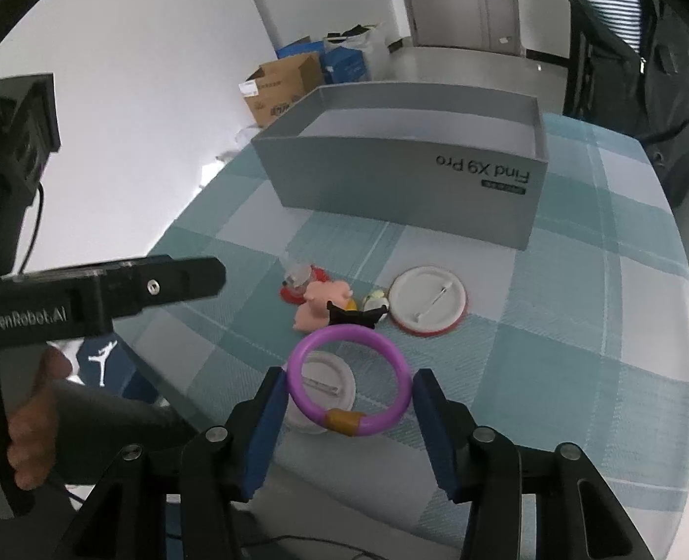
Q: depth from camera for the checked teal cloth seen at (566, 358)
A: 11.5 centimeters
Q: How far back from the lens is the small white pin badge seen at (324, 378)?
A: 14.1 centimeters
Q: distance from point (329, 324) to the open grey box seen at (393, 186)?
A: 8.8 centimeters
Q: Find the red-rimmed trinket. Give the pixel, then the depth in centimetres.
A: (302, 282), 16.6 centimeters
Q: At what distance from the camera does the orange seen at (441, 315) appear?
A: Can't see any orange
